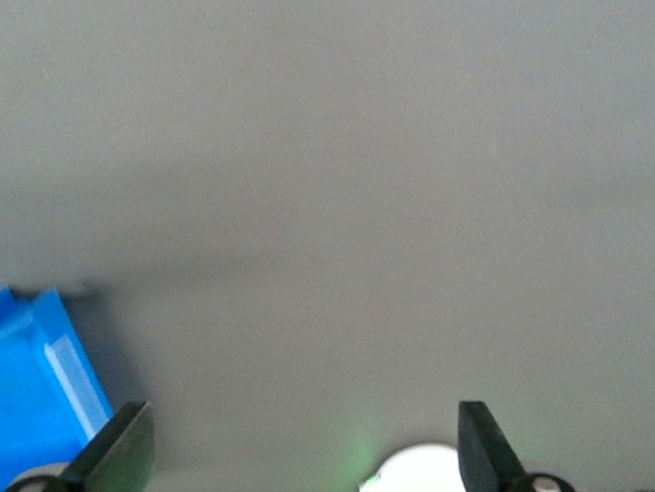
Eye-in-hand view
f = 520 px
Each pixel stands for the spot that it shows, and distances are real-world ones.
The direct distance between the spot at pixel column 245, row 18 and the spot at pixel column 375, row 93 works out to 0.14 m.
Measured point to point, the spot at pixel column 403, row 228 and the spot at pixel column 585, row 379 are 0.35 m apart.
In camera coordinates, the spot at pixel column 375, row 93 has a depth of 0.52 m.
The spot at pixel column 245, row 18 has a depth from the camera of 0.49 m.
